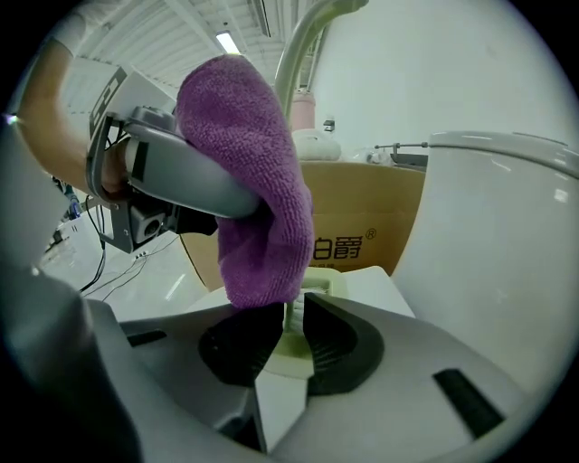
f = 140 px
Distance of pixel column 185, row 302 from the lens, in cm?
67.2 centimeters.

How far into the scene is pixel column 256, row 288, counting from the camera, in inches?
Around 2.8 inches.

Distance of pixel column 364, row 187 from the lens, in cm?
I'd say 30.3 centimeters.

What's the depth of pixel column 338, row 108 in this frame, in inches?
It's roughly 44.0 inches from the lens.

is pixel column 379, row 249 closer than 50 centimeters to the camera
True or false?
true

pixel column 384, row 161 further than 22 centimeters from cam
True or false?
true

